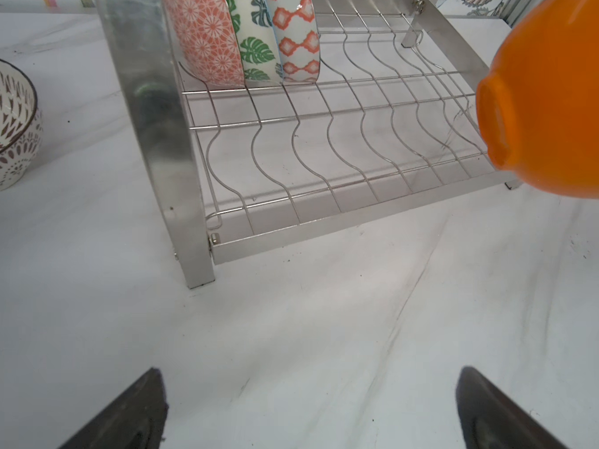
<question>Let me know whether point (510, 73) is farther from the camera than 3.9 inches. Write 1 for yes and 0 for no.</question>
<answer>1</answer>
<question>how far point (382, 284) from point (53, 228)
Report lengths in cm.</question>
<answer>27.4</answer>
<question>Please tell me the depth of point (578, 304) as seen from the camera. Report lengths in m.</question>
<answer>0.304</answer>
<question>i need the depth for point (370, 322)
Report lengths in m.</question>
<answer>0.255</answer>
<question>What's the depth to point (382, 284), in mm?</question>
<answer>272</answer>
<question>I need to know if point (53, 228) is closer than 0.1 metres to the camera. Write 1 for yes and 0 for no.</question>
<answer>0</answer>
